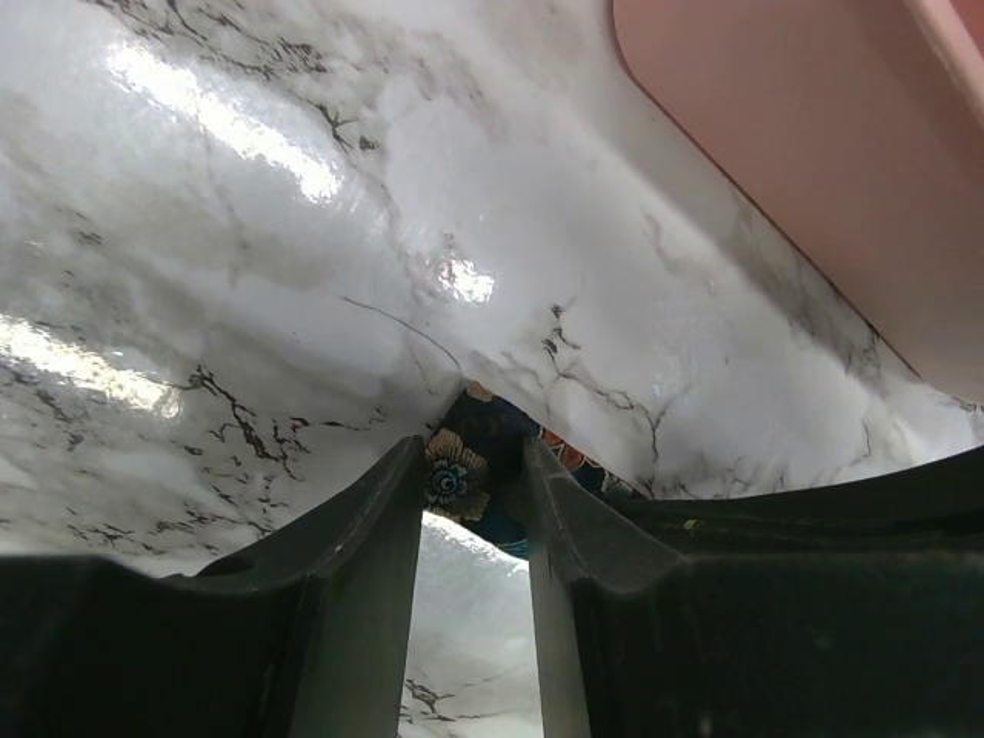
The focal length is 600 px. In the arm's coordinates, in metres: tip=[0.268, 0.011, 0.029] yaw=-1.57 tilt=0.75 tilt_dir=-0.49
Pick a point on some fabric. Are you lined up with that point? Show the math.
Fabric: at (477, 445)
Spot straight below the gripper: (451, 435)
Gap right in the picture ≈ 0.007 m
Gap up in the picture ≈ -0.003 m
Picture right, in the arm's axes = (cos(yaw), sin(yaw)) = (cos(-1.57), sin(-1.57)) = (0.001, -1.000)
Picture up, in the arm's axes = (-sin(yaw), cos(yaw)) = (1.000, 0.001)
Move = gap right × picture right + gap up × picture up = 0.007 × (0.001, -1.000) + (-0.003) × (1.000, 0.001) = (-0.003, -0.007) m
Goal = tip + move = (0.268, 0.011) + (-0.003, -0.007) = (0.265, 0.004) m
Distance to move = √((-0.003)² + (-0.007)²) = 0.008 m
Lined up (within 0.02 m)? 0.008 < 0.02, so yes
